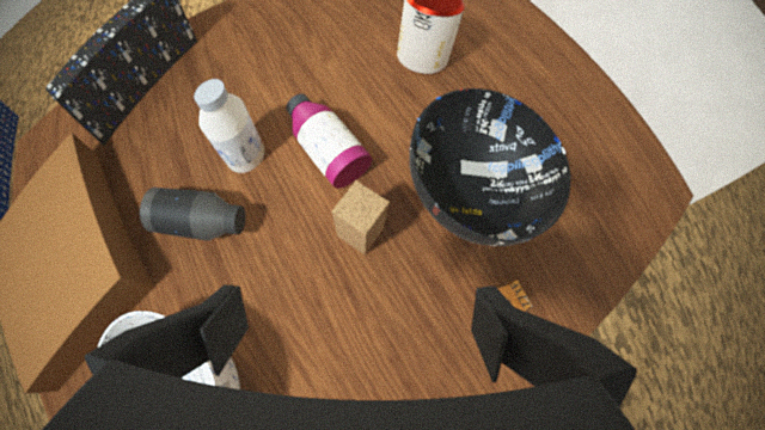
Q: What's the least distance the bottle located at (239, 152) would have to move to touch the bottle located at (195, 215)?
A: 4.0 centimetres
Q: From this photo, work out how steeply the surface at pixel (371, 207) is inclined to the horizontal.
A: 0 deg
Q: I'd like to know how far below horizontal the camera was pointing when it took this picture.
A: 70 deg
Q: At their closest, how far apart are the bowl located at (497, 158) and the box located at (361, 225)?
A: 3.1 centimetres
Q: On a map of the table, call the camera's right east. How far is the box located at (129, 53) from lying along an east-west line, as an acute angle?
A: 61 deg
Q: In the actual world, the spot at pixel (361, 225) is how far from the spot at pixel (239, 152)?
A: 16.4 centimetres
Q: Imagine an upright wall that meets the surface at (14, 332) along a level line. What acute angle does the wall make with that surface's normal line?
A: 0 deg
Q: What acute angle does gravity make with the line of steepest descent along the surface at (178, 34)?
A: 0 deg
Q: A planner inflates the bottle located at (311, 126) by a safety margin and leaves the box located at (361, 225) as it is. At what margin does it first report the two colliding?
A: 3.0 centimetres
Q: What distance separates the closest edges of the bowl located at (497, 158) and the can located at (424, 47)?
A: 9.3 centimetres
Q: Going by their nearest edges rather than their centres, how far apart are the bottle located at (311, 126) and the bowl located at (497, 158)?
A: 4.2 centimetres
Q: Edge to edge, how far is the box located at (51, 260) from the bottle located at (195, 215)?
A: 3.8 centimetres
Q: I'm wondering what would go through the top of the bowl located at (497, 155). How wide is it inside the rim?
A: 16.5 centimetres
